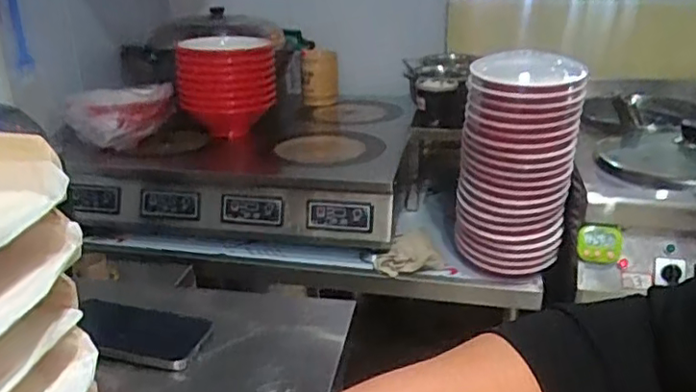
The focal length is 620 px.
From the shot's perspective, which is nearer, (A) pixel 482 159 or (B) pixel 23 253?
(B) pixel 23 253

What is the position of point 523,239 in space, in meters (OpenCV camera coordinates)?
(0.327, 0.082, 1.149)

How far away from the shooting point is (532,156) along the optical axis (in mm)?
1071

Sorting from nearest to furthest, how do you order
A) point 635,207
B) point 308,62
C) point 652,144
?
1. point 635,207
2. point 652,144
3. point 308,62

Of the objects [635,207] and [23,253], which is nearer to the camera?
[23,253]

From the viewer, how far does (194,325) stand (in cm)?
65.1

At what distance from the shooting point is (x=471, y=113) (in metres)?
1.15

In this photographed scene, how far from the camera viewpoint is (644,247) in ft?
3.31

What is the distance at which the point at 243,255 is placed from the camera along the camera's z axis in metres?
1.26

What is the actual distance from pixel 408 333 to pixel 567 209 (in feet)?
1.23

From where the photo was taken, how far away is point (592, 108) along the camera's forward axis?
4.809 feet

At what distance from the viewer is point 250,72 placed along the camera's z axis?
134.3 cm

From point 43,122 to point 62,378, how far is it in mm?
971

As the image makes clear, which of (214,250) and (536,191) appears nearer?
(536,191)

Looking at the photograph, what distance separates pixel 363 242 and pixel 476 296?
9.27 inches

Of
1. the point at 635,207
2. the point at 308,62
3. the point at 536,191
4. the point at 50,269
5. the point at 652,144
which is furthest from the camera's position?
the point at 308,62

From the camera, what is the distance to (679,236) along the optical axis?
1003 mm

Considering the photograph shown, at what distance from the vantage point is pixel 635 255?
1.01 meters

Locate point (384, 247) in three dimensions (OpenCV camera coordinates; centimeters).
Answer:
(7.0, 10.0, 120.3)

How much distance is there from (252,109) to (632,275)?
83.7 cm

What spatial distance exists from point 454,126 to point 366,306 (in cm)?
53.7

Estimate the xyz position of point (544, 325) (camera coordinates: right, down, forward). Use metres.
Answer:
(0.120, 0.079, 0.376)

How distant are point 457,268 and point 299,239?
31.2 cm
